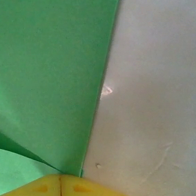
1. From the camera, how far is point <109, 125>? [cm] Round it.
8 cm
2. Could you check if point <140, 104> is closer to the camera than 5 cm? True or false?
false
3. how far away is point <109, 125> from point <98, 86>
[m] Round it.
0.01 m
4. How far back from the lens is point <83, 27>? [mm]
69 mm
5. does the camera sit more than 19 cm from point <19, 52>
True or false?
false
